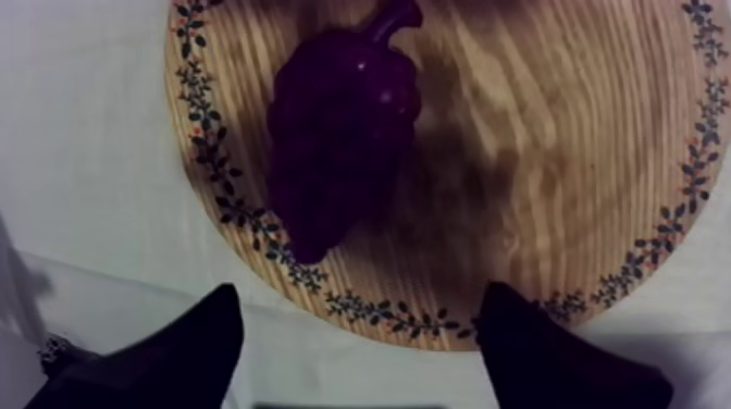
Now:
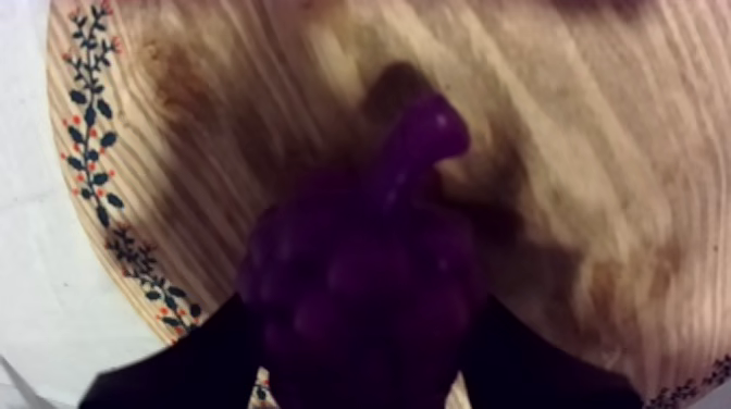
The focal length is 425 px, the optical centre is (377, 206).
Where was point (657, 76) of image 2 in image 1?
[546, 34]
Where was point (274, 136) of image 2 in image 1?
[322, 22]
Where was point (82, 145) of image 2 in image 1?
[195, 1]
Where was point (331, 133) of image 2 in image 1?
[354, 26]
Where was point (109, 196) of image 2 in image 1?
[199, 38]
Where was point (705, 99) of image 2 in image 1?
[579, 54]
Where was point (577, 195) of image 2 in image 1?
[489, 95]
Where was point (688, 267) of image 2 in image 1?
[570, 175]
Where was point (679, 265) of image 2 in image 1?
[564, 172]
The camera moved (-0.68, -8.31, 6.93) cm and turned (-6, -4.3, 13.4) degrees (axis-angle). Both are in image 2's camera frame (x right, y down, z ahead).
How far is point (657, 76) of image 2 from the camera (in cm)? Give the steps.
Match in image 1: (546, 34)
Lens distortion: too large to triangulate
Estimated depth ≈ 9.4 cm
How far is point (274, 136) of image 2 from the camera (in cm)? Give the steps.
Match in image 1: (322, 22)
Lens distortion: too large to triangulate
Estimated depth ≈ 11.5 cm
